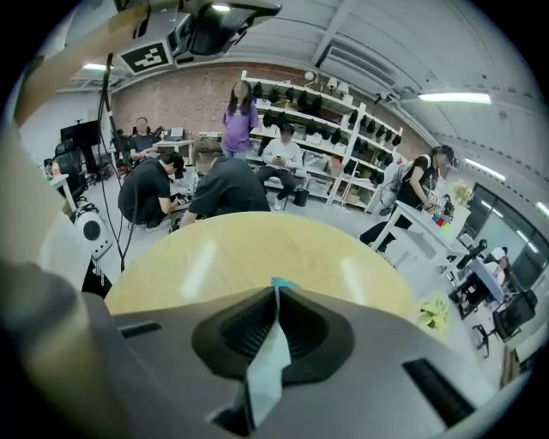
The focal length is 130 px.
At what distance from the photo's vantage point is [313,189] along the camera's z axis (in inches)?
94.45

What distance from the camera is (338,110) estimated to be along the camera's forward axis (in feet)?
6.027

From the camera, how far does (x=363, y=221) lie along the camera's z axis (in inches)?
90.64

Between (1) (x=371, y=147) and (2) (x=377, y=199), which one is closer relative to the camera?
(1) (x=371, y=147)

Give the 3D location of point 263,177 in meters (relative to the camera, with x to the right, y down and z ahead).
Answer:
(-0.168, -0.613, 1.659)

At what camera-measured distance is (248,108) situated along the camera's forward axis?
122.1cm

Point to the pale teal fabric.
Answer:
(268, 364)

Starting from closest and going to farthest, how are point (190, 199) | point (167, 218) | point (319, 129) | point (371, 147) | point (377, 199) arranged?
point (167, 218) → point (190, 199) → point (319, 129) → point (371, 147) → point (377, 199)

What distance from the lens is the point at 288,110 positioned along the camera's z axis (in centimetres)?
161.8

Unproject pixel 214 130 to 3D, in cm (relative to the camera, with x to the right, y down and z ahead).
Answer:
(-129.7, -195.3, 224.9)

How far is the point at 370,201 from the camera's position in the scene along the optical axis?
251.4 centimetres

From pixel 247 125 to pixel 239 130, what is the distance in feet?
0.381

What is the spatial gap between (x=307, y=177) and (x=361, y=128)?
1.359 m

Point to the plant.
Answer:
[433, 313]

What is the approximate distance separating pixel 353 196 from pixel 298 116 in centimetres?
183.6

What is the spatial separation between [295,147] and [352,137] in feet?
3.650

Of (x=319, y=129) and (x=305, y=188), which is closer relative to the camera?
(x=319, y=129)

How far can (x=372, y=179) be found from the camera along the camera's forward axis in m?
2.296

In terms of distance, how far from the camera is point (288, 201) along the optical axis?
228.5cm
